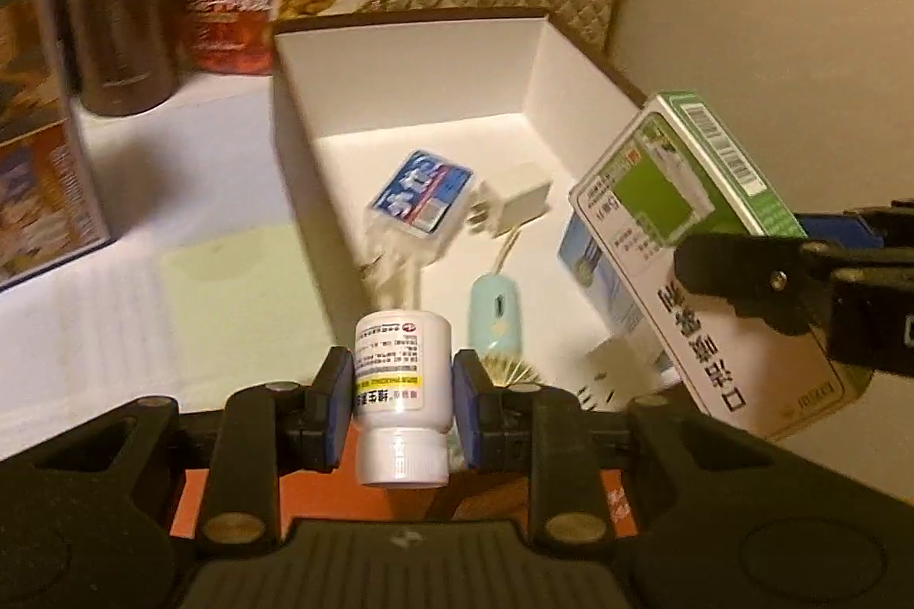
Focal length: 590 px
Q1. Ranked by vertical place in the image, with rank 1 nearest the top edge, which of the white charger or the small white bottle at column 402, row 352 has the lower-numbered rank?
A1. the white charger

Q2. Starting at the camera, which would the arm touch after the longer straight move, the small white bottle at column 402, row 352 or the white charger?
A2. the white charger

